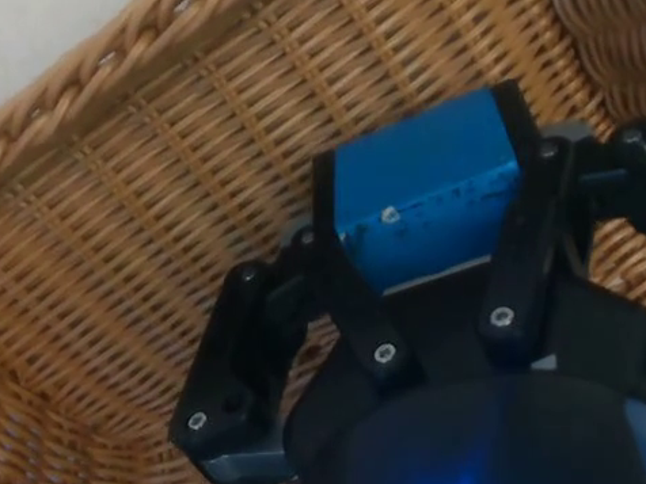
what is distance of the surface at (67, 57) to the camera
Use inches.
8.2 in

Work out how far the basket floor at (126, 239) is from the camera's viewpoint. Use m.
0.291 m

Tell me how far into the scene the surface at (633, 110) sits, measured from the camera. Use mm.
279 mm

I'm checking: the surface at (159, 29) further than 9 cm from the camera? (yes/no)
yes

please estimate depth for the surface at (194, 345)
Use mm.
320 mm

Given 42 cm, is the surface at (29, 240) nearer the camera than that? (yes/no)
yes

